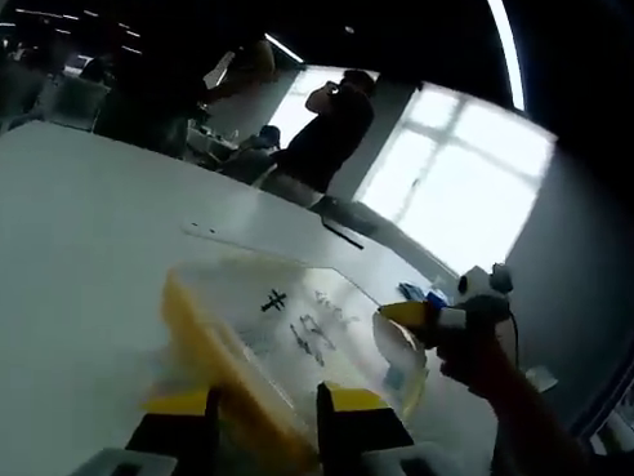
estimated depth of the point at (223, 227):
0.52 metres
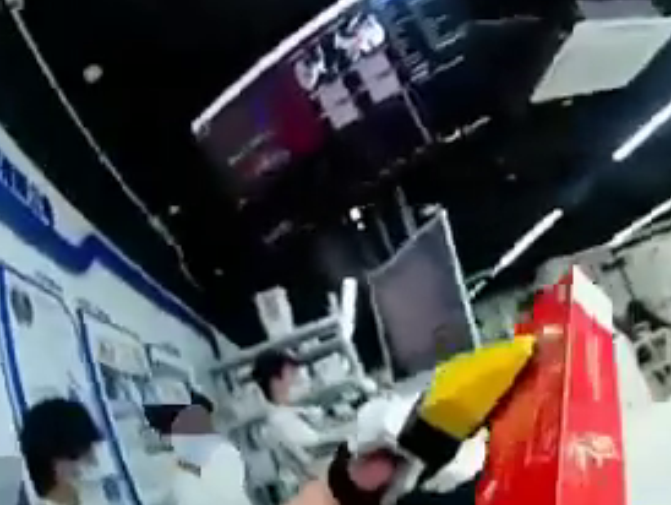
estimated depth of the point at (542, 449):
0.11 metres
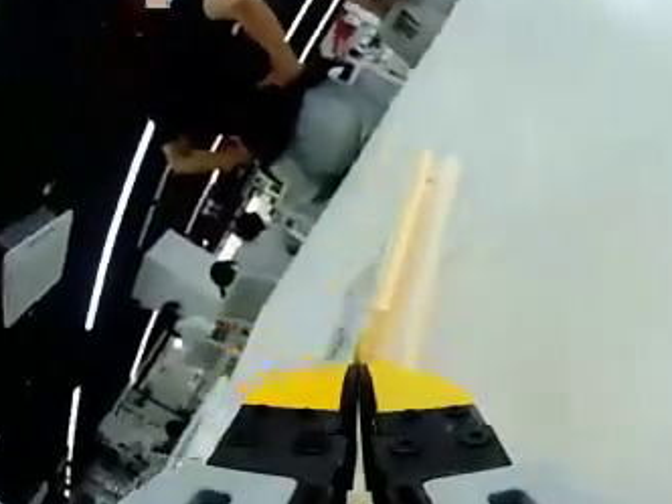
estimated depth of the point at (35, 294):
3.31 metres
